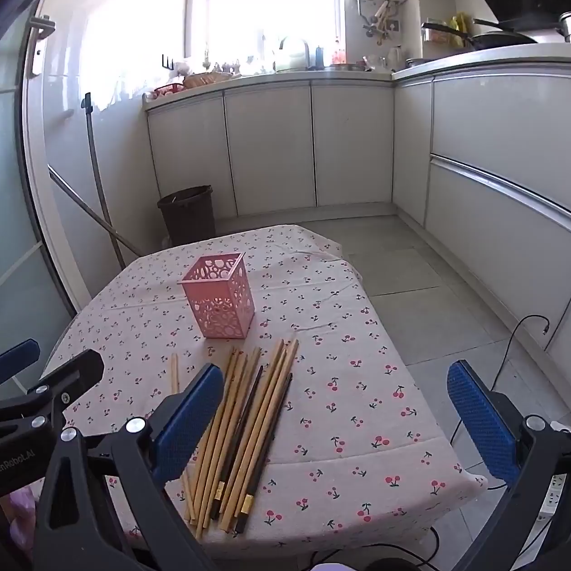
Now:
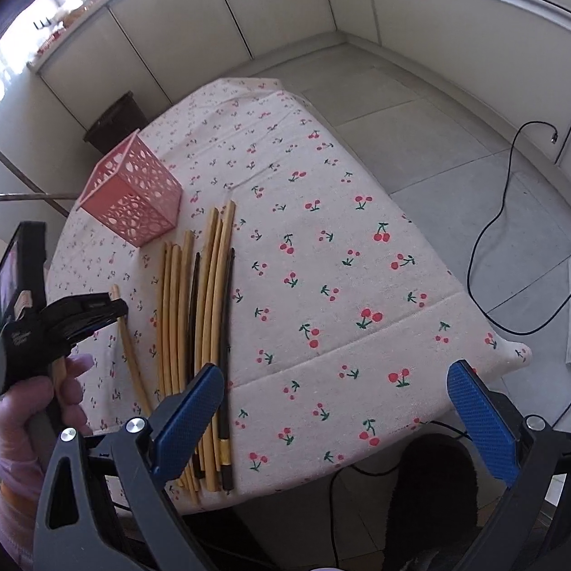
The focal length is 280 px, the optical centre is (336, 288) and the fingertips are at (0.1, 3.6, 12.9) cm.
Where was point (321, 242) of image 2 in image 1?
[357, 389]
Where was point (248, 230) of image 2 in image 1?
[306, 365]
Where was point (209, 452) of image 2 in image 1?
[233, 501]
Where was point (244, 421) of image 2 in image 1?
[271, 488]
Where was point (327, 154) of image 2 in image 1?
[372, 329]
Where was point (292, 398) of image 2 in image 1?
[314, 480]
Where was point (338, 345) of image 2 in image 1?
[356, 454]
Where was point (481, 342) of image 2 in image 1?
[451, 468]
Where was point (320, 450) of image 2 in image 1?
[326, 518]
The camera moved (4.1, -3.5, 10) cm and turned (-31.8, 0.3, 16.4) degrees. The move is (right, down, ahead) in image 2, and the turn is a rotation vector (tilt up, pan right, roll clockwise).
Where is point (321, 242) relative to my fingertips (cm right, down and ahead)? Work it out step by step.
Same point in image 1: (357, 389)
Lens distortion: too large to triangulate
Depth by eye ≈ 21.7 cm
Right of the camera = (x - centre x) · depth / focal length = (321 - 336) · 21.7 / 280 = -1.2 cm
Down from the camera = (y - centre y) · depth / focal length = (242 - 288) · 21.7 / 280 = -3.6 cm
Offset = (right, down, depth) - fingertips = (-1.2, -3.6, 21.7) - (0.1, 3.6, 12.9) = (-1.3, -7.2, 8.8) cm
Would the fingertips close on that exact spot? no
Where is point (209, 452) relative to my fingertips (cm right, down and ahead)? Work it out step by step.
Same point in image 1: (233, 501)
Lens distortion: too large to triangulate
Depth by eye ≈ 16.5 cm
Right of the camera ≈ -9.4 cm
Down from the camera ≈ 12.1 cm
Offset = (right, down, depth) - fingertips = (-9.4, 12.1, 16.5) - (0.1, 3.6, 12.9) = (-9.5, 8.5, 3.6) cm
Would the fingertips close on that exact spot? no
